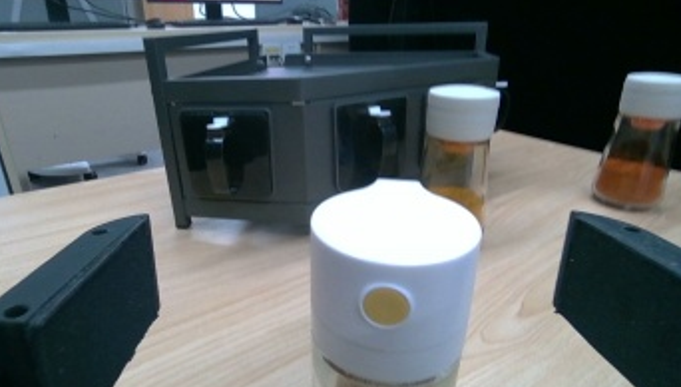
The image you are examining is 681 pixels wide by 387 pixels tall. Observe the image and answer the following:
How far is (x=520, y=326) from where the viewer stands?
31.6 cm

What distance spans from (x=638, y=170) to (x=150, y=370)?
57.1 centimetres

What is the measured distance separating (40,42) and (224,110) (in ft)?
4.31

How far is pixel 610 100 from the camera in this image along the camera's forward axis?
46.13 inches

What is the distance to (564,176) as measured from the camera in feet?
2.14

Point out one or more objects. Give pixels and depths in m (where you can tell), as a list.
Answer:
- red-powder jar [646,138]: 0.538 m
- brown-powder jar [393,308]
- yellow-powder jar [458,146]: 0.410 m

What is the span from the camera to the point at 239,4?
2.21 metres

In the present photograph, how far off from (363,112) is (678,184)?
505mm

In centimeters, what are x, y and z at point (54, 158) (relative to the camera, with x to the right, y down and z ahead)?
(-101.2, -12.4, 146.0)

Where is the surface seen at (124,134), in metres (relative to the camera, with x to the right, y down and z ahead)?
(-0.821, -0.223, 1.592)

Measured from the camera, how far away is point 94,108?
1496 mm

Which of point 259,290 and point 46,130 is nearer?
point 259,290

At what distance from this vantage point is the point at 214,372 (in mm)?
256

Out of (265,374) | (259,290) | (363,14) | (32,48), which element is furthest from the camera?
(363,14)

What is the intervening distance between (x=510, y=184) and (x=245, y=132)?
38.9 centimetres

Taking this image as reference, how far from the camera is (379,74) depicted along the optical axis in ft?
1.45

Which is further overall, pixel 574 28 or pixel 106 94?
pixel 106 94

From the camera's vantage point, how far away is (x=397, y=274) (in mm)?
167
